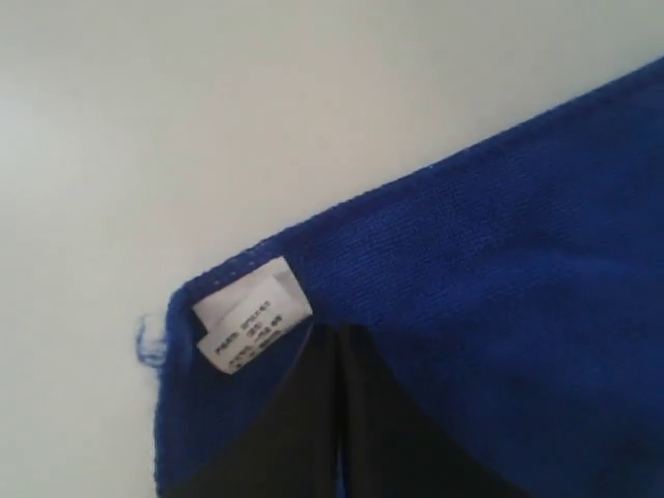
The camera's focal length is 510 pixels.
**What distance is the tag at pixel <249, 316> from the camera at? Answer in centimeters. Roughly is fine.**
13 centimeters.

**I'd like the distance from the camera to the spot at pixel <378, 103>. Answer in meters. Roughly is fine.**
0.15 meters.

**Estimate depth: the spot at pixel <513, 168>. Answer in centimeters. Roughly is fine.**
14 centimeters.

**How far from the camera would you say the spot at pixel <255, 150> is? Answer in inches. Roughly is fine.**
6 inches.

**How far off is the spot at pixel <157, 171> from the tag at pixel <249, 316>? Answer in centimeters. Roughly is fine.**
5 centimeters.

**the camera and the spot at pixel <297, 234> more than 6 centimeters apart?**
Yes.

